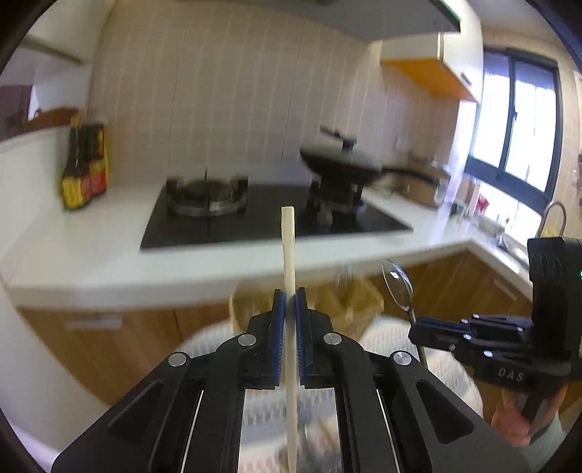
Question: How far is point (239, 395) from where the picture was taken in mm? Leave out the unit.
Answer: 58

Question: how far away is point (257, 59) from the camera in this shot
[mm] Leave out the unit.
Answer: 628

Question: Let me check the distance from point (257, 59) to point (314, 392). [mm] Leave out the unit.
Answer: 987

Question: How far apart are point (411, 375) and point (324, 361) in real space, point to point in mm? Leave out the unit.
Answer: 33

